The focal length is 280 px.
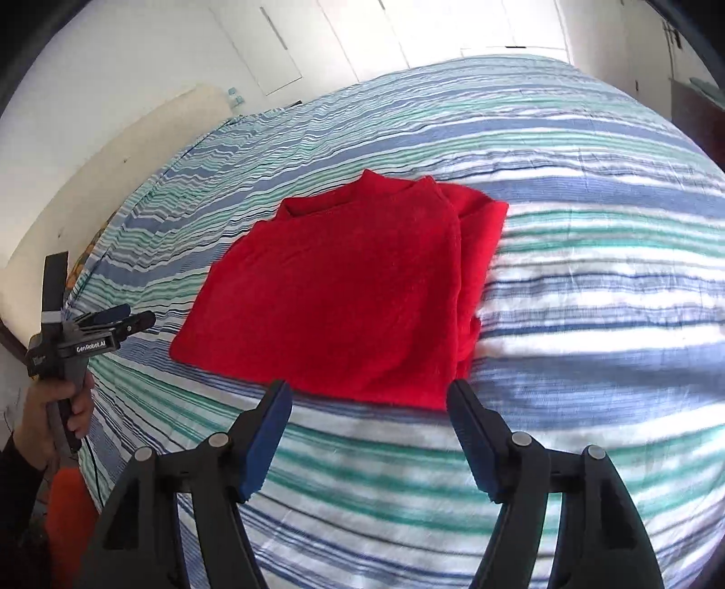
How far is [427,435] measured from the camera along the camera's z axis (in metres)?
0.146

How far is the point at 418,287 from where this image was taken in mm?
195

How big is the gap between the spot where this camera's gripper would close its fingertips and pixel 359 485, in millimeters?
68

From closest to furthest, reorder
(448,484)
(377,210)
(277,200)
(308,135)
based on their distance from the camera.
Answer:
(448,484)
(377,210)
(277,200)
(308,135)

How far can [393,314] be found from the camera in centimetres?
19.2

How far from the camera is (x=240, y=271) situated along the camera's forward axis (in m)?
0.312

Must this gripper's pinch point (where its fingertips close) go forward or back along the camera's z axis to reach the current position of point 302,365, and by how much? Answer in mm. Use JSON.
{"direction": "forward", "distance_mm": 73}

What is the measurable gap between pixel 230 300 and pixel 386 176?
0.238m

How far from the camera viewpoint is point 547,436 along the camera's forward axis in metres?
0.117

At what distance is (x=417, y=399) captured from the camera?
6.15 inches

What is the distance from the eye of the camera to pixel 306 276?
25.6cm

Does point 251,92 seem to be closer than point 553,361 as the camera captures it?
No

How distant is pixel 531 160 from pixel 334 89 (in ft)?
6.744

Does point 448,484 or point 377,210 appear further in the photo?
point 377,210

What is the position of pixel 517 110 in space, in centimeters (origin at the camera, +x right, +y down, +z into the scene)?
(24.2, -31.9, 30.9)

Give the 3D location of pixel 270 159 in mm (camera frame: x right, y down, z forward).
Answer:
(-246, -388, 611)

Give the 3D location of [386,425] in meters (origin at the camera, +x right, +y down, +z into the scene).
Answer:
(0.013, 0.070, 0.159)

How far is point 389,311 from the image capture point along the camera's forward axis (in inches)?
7.69

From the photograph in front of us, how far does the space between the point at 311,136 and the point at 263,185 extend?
0.718 feet

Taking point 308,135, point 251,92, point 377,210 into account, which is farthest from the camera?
point 251,92

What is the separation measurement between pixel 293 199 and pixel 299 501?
13.98 inches

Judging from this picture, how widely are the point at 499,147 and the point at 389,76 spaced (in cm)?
93.5

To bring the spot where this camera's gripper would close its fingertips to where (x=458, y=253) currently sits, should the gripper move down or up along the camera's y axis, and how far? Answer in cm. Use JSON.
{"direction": "up", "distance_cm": 7.9}

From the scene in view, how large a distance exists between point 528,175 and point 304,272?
24.4 cm

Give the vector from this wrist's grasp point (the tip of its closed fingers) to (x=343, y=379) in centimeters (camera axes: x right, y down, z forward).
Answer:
(-1.6, 1.0, 5.3)

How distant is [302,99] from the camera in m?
1.685

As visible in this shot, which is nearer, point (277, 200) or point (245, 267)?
point (245, 267)
